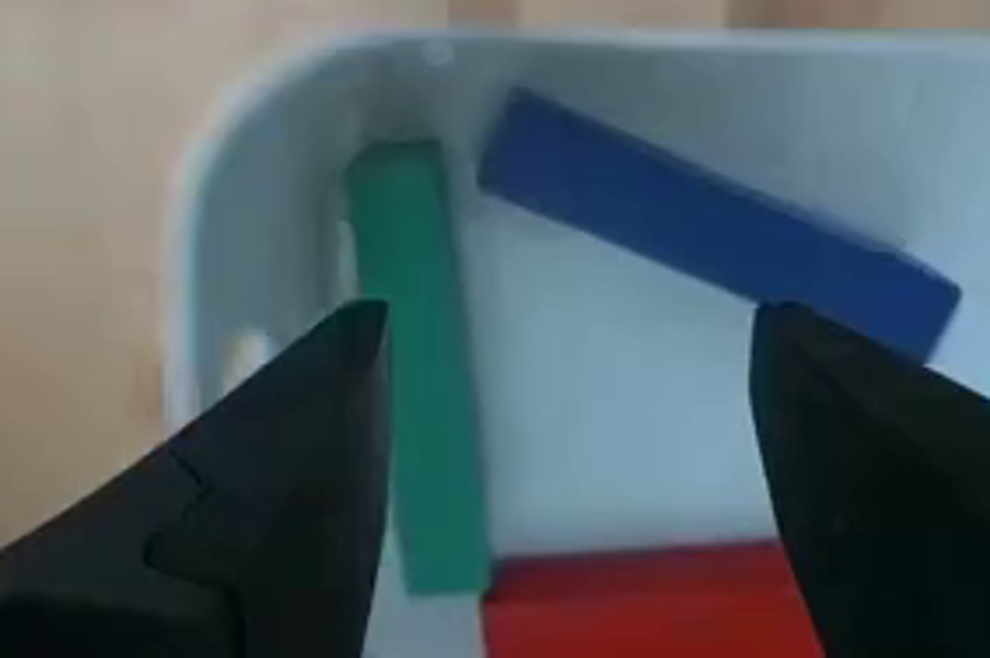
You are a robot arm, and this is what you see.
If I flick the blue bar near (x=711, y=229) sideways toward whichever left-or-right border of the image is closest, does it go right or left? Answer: right
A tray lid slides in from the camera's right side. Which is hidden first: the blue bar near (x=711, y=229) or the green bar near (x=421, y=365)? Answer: the blue bar
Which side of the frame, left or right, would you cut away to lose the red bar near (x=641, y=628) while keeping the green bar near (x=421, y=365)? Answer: right
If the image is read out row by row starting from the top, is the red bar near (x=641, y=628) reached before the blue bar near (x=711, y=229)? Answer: no
